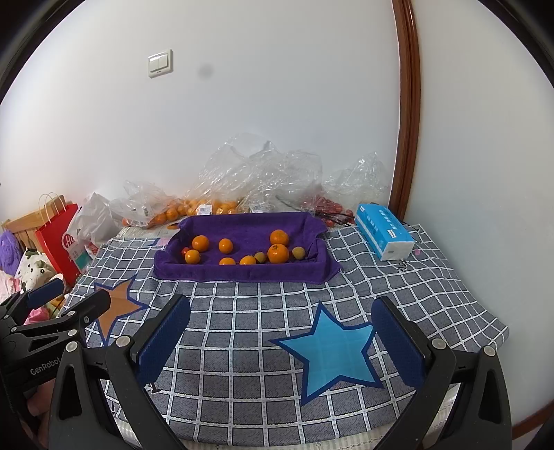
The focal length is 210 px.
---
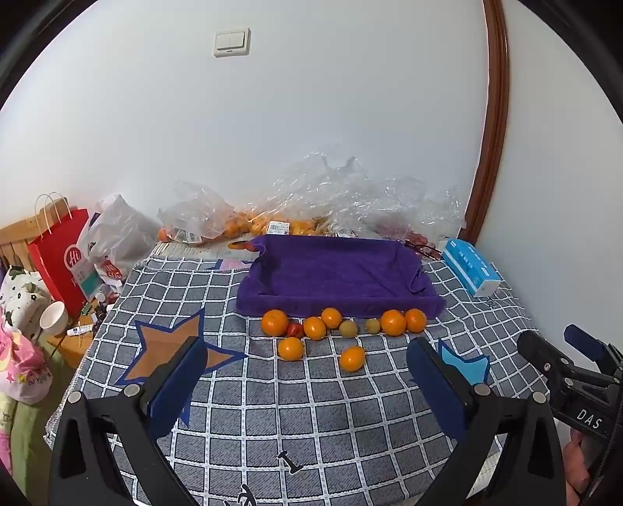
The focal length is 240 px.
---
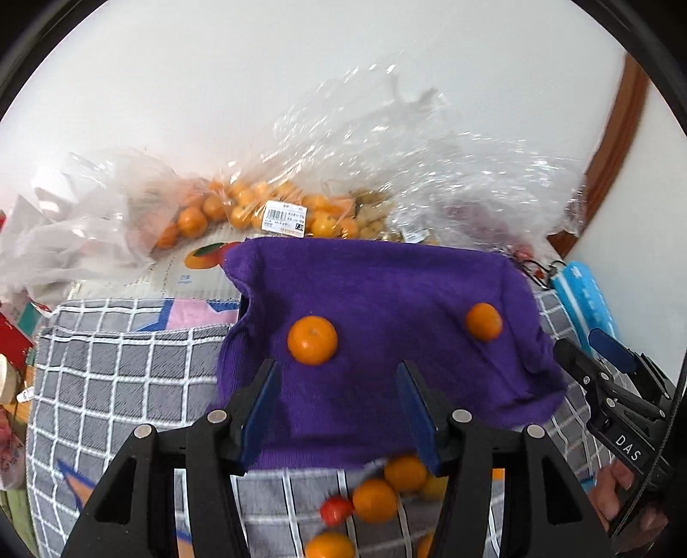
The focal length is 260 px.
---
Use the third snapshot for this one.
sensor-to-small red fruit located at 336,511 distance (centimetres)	13.9
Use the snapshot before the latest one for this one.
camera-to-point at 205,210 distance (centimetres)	43.9
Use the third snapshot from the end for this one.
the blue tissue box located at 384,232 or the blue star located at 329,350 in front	blue star
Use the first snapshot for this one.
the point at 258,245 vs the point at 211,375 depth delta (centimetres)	25.3
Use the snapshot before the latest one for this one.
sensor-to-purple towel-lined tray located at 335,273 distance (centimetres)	48.5
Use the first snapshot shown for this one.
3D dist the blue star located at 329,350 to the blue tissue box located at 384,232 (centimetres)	27.8
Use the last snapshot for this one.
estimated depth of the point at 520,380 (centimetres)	23.3
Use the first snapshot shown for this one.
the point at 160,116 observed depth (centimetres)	52.2
